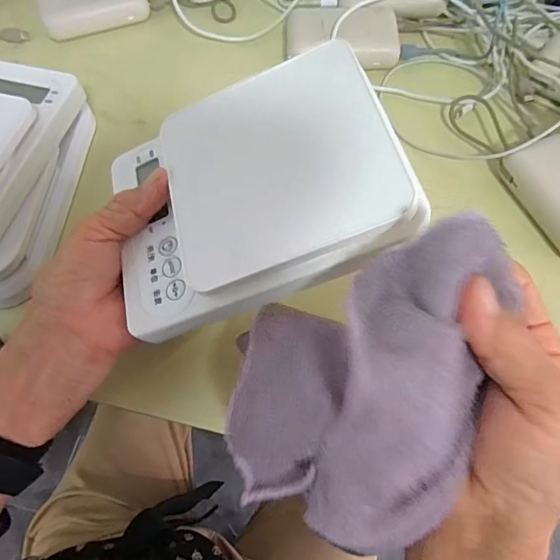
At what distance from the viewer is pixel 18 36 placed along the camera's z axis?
0.436 m

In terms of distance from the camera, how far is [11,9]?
45.5 cm

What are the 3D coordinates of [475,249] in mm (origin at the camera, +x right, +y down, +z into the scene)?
(77, -12, 174)

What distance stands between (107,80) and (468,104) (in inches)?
13.28

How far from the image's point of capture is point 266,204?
0.762ft

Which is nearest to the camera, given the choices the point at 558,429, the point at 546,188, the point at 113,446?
the point at 558,429

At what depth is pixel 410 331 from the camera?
0.168 meters

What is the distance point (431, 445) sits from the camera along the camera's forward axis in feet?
0.583

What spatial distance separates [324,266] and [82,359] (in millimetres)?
149

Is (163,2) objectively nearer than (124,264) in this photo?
No

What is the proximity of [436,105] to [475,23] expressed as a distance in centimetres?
9.3

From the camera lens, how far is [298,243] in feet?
0.715

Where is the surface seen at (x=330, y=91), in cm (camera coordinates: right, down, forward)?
(2.8, -10.4, 24.1)

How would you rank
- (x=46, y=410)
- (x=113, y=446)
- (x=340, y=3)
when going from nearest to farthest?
1. (x=46, y=410)
2. (x=340, y=3)
3. (x=113, y=446)

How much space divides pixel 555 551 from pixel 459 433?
0.967 meters

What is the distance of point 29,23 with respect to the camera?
0.443 metres

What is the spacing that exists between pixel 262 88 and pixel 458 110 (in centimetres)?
22.0

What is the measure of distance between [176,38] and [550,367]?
1.476 ft

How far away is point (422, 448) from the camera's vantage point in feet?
0.578

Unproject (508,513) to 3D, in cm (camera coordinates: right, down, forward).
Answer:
(9.3, 9.5, 17.9)

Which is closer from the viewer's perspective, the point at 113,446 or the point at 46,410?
the point at 46,410

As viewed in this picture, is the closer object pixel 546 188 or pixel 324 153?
pixel 324 153

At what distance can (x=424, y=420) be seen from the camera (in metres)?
0.174
